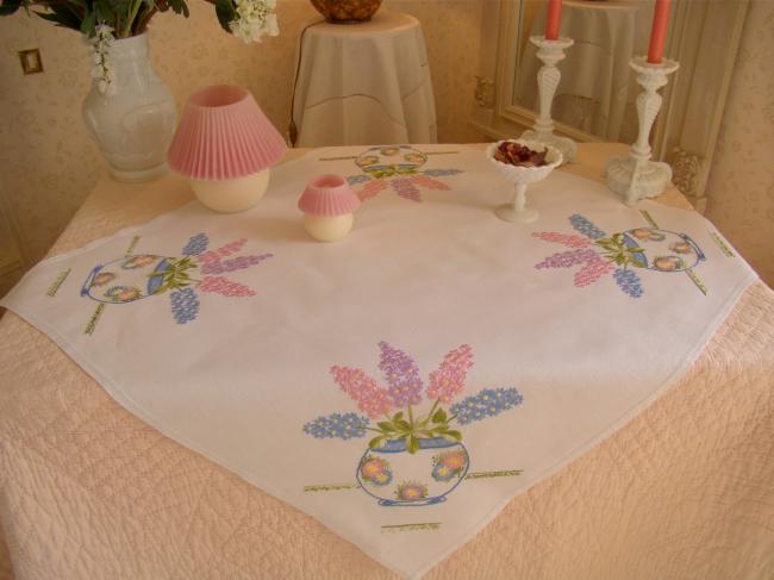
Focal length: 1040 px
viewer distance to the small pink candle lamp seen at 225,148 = 1.83 meters
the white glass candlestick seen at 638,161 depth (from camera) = 1.92 meters
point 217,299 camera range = 1.69 meters
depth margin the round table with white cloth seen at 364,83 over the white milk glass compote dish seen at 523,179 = 0.83 meters
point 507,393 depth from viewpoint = 1.57 meters
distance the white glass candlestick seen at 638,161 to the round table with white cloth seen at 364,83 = 0.94 meters
